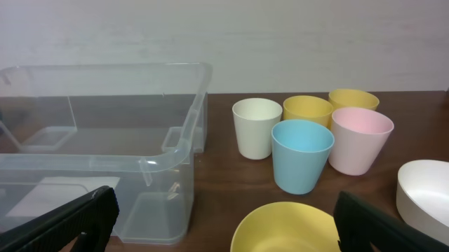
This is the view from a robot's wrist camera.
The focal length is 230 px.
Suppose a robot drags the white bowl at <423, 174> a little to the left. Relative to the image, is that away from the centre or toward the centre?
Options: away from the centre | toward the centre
toward the centre
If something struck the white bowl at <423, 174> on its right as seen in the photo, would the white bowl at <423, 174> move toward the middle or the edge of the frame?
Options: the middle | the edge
the middle
